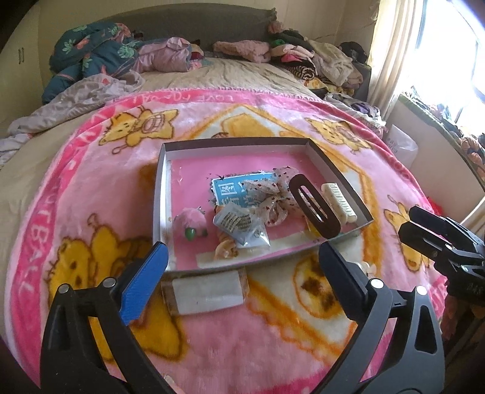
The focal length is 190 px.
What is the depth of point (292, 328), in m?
0.17
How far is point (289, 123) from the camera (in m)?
0.49
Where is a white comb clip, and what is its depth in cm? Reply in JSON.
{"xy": [338, 203], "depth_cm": 25.0}
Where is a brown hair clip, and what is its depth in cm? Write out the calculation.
Location: (315, 209)
Edges: (304, 214), (324, 199)
Size in pixels = √((324 − 304)² + (214 − 199)²) = 25 px
Actual size ≈ 3.3 cm
Depth = focal length × actual size / size in pixels = 190 × 3.3 / 25 = 25.1 cm
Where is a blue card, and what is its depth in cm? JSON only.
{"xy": [227, 191], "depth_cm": 28.5}
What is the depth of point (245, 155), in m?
0.36
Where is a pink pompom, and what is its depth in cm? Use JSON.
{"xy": [192, 223], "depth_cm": 20.6}
